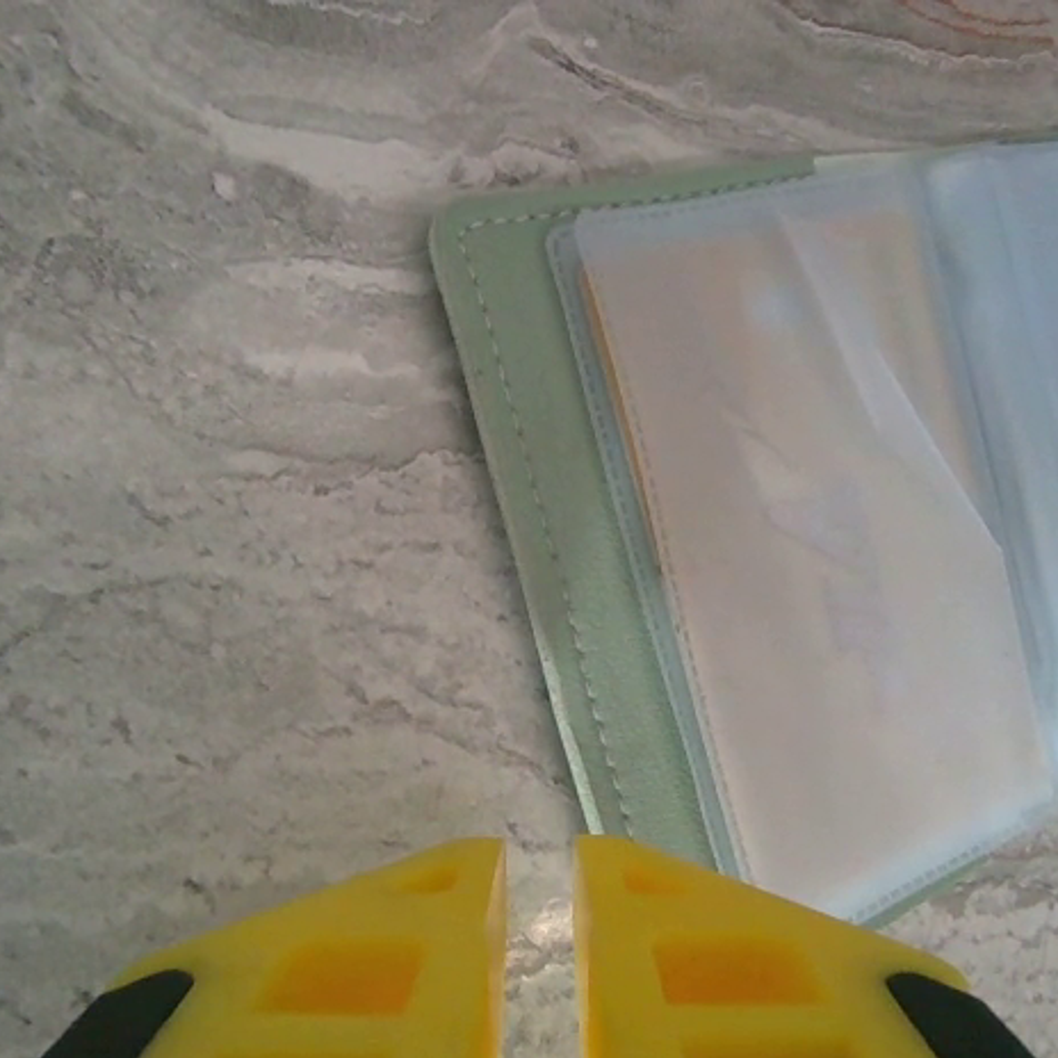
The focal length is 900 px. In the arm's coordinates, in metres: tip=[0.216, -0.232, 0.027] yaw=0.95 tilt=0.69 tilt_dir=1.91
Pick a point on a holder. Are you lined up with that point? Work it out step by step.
Holder: pixel (511, 434)
Going straight down, the gripper lands at: (488, 855)
Offset right in the picture ~ 0.002 m
Offset up in the picture ~ 0.051 m
Picture right, in the arm's axes = (cos(yaw), sin(yaw)) = (cos(0.95), sin(0.95)) = (0.582, 0.813)
Picture up, in the arm's axes = (-sin(yaw), cos(yaw)) = (-0.813, 0.582)
Move = offset right * picture right + offset up * picture up = 0.002 * (0.582, 0.813) + 0.051 * (-0.813, 0.582) = (-0.040, 0.031) m
Goal = tip + move = (0.216, -0.232) + (-0.040, 0.031) = (0.176, -0.201) m
Distance to move = sqrt((-0.040)**2 + 0.031**2) = 0.051 m
Lined up (within 0.02 m)? 0.051 >= 0.02, so no
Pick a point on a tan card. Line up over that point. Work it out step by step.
Tan card: pixel (812, 593)
Going straight down, the gripper lands at: (488, 855)
Offset right in the picture ~ 0.049 m
Offset up in the picture ~ 0.031 m
Picture right, in the arm's axes = (cos(yaw), sin(yaw)) = (cos(0.95), sin(0.95)) = (0.582, 0.813)
Picture up, in the arm's axes = (-sin(yaw), cos(yaw)) = (-0.813, 0.582)
Move = offset right * picture right + offset up * picture up = 0.049 * (0.582, 0.813) + 0.031 * (-0.813, 0.582) = (0.003, 0.058) m
Goal = tip + move = (0.216, -0.232) + (0.003, 0.058) = (0.219, -0.174) m
Distance to move = sqrt(0.003**2 + 0.058**2) = 0.058 m
Lined up before moving (within 0.02 m)? 0.058 >= 0.02, so no
